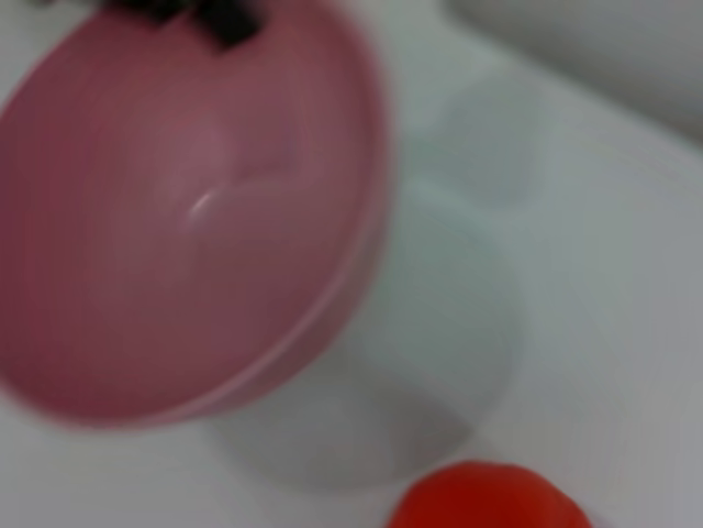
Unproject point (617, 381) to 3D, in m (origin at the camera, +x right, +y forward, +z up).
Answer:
(0.092, 0.237, -0.041)

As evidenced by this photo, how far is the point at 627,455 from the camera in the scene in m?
0.225

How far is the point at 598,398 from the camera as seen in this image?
0.236 m

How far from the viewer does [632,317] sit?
248 mm

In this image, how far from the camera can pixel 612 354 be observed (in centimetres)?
24.2

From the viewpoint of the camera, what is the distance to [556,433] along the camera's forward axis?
232 mm

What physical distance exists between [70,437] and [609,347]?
0.698ft

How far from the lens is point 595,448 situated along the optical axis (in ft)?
0.748

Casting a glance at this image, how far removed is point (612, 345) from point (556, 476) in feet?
0.172

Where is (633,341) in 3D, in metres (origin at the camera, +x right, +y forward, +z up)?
(0.099, 0.243, -0.028)

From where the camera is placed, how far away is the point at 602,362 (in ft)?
0.792

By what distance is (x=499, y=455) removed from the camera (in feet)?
0.760

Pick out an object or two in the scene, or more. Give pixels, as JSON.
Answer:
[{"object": "bowl", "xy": [188, 220]}]
